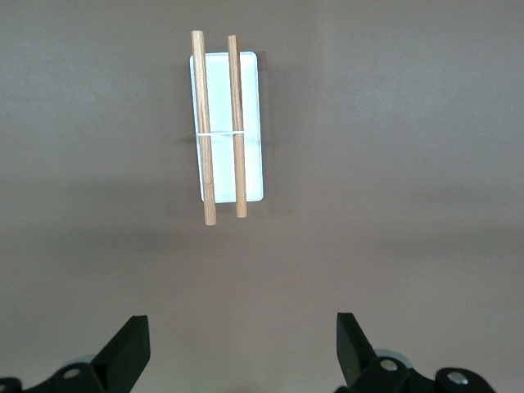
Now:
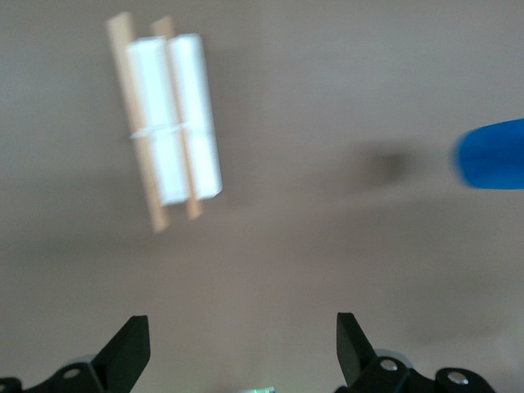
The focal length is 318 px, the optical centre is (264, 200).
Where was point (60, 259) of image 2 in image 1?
[114, 246]
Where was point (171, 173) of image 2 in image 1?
[223, 176]
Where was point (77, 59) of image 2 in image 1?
[151, 68]
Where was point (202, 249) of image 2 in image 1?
[242, 250]
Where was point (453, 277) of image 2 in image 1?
[489, 306]
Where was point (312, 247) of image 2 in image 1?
[346, 260]
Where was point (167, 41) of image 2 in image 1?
[231, 56]
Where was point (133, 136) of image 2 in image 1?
[191, 139]
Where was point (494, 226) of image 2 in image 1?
out of view
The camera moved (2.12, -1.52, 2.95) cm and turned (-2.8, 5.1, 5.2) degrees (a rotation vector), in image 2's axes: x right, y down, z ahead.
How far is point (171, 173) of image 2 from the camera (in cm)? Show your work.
Match in image 1: (223, 176)
Lens distortion: small
Without the rotation = (223, 176) rotated by (2.8, -5.1, -5.2) degrees = (191, 165)
Disparity in x = 191 - 171 = 20 px
Pixels from centre = 191 - 264 = -73 px
Depth = (focal length * move right - pixels from centre * move ahead) / disparity = (318 * 2.12 - (-73) * 2.95) / 20 = (674.16 - (-215.35)) / 20 = 889.51 / 20 = 44.5 cm
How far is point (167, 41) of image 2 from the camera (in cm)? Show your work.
Match in image 1: (231, 56)
Lens distortion: small
Without the rotation = (231, 56) rotated by (2.8, -5.1, -5.2) degrees = (187, 40)
Disparity in x = 187 - 167 = 20 px
Pixels from centre = 187 - 264 = -77 px
Depth = (focal length * move right - pixels from centre * move ahead) / disparity = (318 * 2.12 - (-77) * 2.95) / 20 = (674.16 - (-227.15)) / 20 = 901.31 / 20 = 45.1 cm
